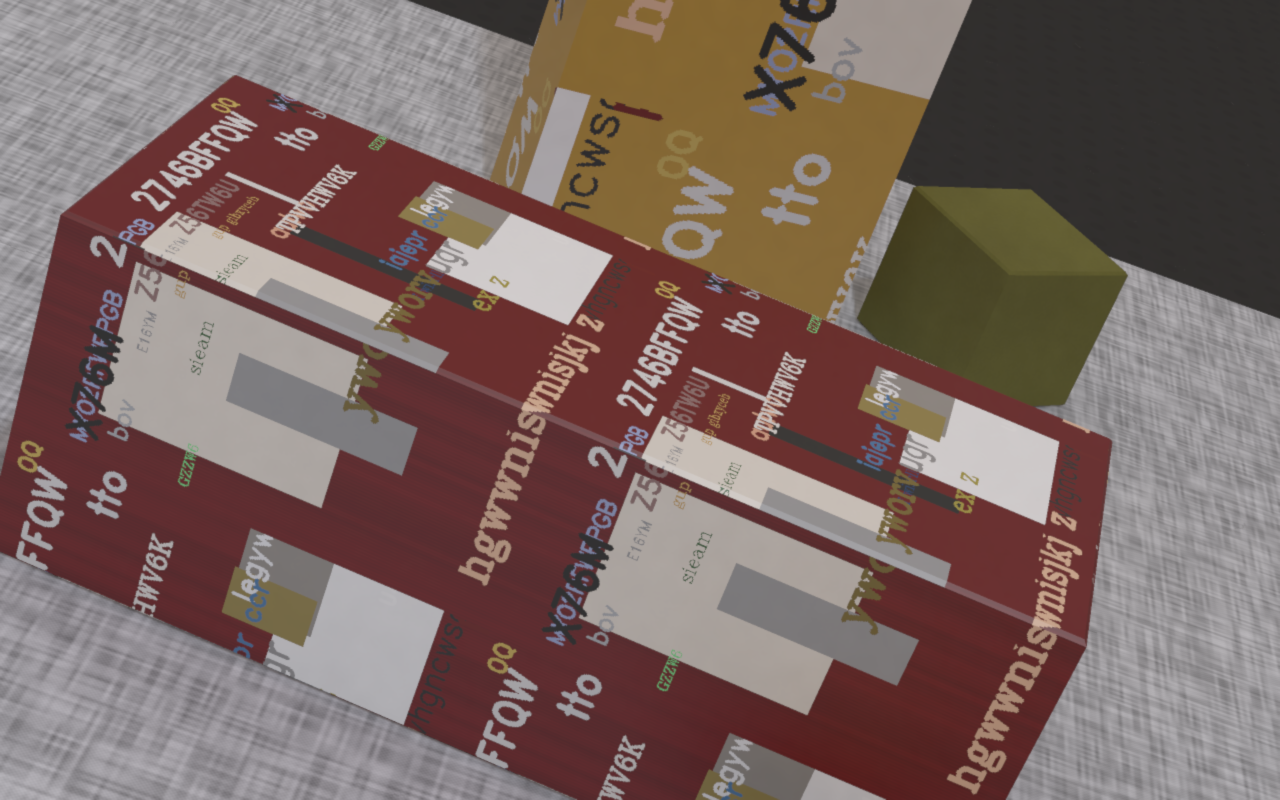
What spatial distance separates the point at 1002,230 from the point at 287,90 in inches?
7.70

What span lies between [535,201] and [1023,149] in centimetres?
216.3

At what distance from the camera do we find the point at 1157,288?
0.72 metres

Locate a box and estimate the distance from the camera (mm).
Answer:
[539,479], 401 mm

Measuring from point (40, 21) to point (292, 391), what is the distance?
0.26 m

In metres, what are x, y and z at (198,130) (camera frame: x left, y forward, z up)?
(0.082, 0.441, 0.050)

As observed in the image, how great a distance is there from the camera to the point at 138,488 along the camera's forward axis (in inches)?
16.59

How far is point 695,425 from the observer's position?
0.41 m

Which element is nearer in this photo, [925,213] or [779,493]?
[779,493]

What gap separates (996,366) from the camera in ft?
1.99

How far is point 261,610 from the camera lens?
1.400 ft

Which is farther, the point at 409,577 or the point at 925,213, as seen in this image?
the point at 925,213

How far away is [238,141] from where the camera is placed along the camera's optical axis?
44.3 centimetres

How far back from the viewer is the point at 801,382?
43.5cm

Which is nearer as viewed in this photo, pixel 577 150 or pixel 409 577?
pixel 409 577

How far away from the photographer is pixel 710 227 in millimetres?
593

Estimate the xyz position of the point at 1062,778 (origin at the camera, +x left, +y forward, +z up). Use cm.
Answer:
(-8.7, 48.6, -7.8)

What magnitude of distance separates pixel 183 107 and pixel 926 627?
295 mm
